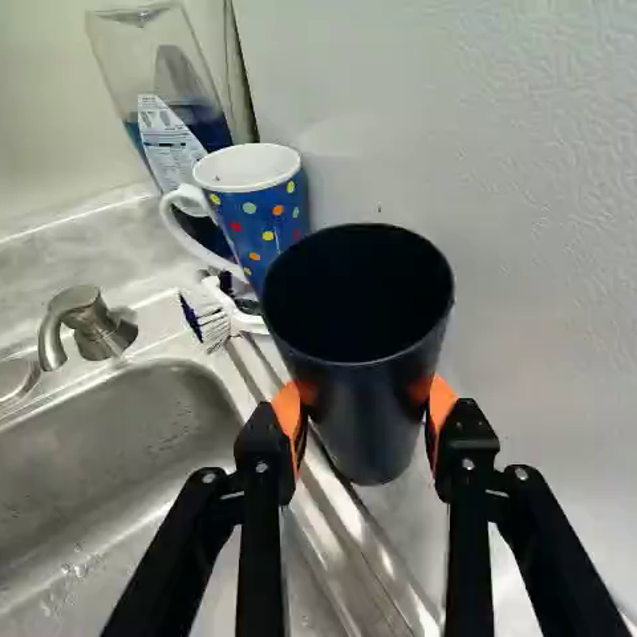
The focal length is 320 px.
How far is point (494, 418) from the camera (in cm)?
21.8
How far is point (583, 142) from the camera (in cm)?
10.7
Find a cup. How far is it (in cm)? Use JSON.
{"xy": [260, 185], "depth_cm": 24.3}
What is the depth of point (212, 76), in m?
0.302
